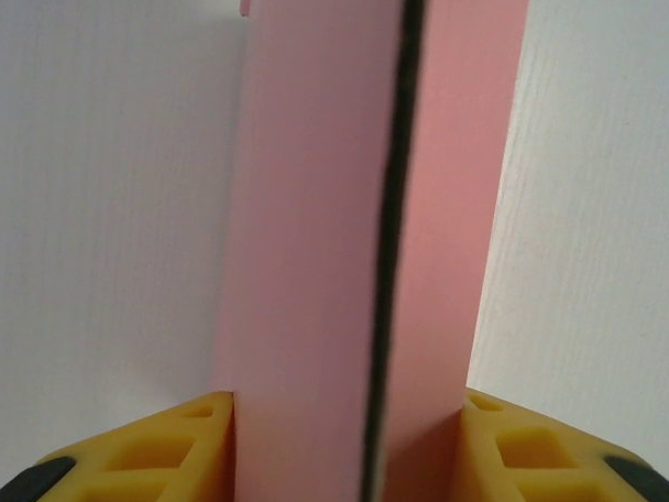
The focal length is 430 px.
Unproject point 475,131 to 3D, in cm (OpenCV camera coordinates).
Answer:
(2.2, -1.9, 6.7)

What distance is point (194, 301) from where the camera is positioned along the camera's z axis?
0.164 metres

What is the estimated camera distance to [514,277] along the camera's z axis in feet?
0.632

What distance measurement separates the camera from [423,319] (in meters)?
0.069

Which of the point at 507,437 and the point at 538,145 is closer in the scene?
the point at 507,437

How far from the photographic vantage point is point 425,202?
66 mm

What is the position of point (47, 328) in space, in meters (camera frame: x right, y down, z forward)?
(-0.104, 0.028, 0.155)

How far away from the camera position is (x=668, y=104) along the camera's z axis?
7.92 inches

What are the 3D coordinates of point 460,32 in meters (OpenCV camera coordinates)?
(0.018, -0.032, 0.062)

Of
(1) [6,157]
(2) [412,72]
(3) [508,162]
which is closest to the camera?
(2) [412,72]

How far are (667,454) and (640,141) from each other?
0.161m

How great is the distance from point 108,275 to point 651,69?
0.823ft

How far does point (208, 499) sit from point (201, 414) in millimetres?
24

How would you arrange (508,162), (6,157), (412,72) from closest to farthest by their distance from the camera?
(412,72) → (6,157) → (508,162)

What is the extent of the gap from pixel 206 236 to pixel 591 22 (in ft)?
0.620

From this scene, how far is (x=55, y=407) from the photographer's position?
15.8cm

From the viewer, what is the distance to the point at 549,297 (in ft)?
0.650

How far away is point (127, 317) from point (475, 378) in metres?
0.148

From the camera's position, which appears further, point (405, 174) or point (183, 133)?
point (183, 133)

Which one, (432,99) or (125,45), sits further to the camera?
(125,45)

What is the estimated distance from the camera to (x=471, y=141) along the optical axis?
0.221ft

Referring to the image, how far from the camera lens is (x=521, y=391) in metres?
0.200
